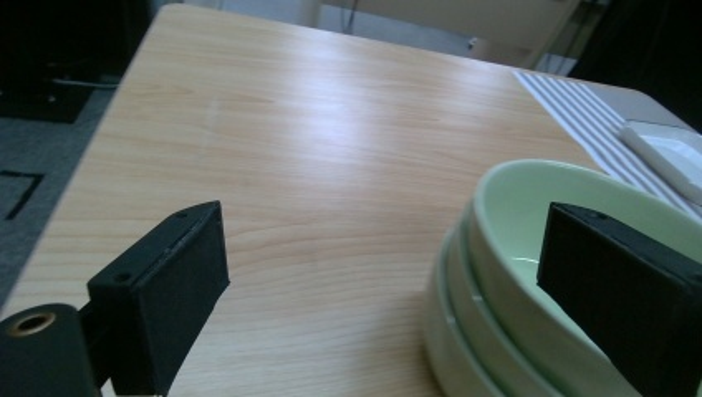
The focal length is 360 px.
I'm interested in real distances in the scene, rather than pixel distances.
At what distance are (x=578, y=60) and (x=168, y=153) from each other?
1.743m

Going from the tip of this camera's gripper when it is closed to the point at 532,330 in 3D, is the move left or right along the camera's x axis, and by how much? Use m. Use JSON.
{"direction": "right", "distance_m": 0.053}

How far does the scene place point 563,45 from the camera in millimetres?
1886

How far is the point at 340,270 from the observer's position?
0.227 m

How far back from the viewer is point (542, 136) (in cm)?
42.5

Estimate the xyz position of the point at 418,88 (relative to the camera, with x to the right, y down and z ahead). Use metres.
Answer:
(0.080, -0.132, 0.429)

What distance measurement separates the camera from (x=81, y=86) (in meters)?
1.192

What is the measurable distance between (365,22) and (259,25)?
1626mm

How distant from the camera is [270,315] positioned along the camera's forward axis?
196 millimetres

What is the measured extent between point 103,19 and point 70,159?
444 millimetres

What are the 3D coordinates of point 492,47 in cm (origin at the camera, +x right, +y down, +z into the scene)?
(85.6, -92.1, 216.6)

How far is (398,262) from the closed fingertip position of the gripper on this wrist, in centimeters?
13.6

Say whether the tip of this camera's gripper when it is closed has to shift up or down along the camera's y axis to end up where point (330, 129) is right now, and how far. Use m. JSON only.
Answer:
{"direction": "up", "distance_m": 0.070}

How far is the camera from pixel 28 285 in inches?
6.87

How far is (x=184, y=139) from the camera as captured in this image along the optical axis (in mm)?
271

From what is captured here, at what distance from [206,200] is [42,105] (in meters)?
1.266

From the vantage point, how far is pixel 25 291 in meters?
0.172

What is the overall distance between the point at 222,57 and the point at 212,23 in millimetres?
76

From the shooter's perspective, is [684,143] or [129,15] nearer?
[684,143]

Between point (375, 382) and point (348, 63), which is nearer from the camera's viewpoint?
point (375, 382)

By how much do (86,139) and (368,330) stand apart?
121.2 cm

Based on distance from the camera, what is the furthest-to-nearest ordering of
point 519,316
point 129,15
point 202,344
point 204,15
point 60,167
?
point 129,15 > point 60,167 > point 204,15 > point 202,344 > point 519,316

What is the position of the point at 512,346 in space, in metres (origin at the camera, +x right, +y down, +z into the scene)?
(0.059, 0.054, 0.130)

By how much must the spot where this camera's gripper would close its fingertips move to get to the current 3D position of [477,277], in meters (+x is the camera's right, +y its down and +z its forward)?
(0.041, 0.024, 0.029)

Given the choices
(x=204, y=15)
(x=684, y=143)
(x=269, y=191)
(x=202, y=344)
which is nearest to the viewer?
(x=202, y=344)

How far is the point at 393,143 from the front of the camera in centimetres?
33.8
